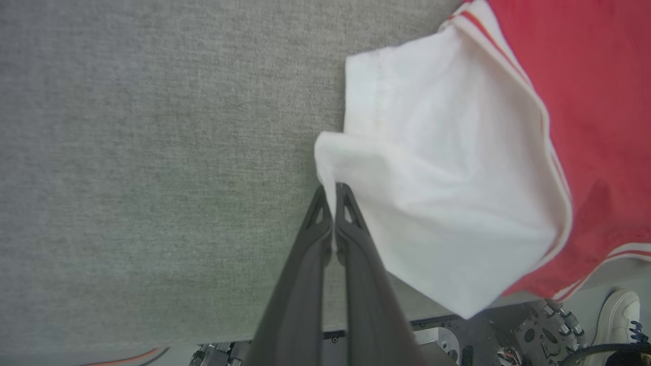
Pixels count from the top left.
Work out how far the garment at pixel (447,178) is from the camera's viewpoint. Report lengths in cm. 11.1 cm
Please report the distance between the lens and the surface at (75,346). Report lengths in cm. 10.4 cm
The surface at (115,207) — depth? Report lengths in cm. 9.3 cm
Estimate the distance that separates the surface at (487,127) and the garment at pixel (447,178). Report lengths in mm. 31 mm
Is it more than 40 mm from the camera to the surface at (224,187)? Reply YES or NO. YES
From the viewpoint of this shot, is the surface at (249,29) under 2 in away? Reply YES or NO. NO
